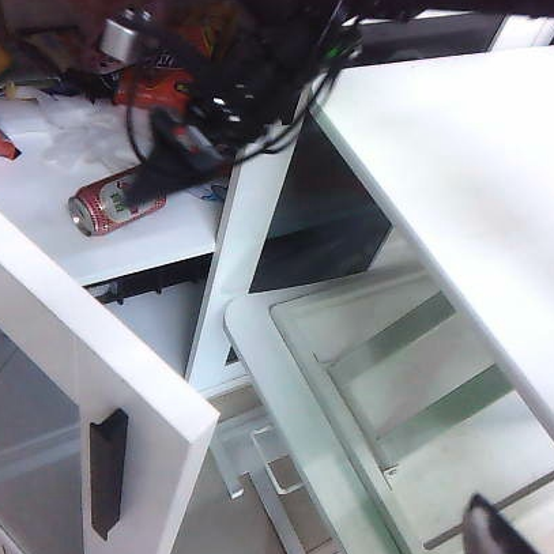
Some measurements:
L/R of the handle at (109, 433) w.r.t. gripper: Left
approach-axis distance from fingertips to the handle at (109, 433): 128 millimetres
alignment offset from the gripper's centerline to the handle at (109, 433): 63 millimetres left, then 114 millimetres down
